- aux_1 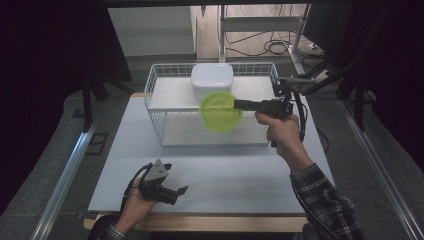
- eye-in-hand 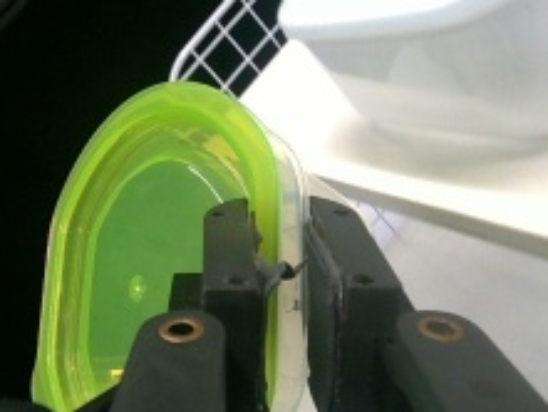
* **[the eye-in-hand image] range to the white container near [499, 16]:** 14 cm.
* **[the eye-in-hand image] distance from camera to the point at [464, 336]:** 7 cm.
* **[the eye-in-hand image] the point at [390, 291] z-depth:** 8 cm.
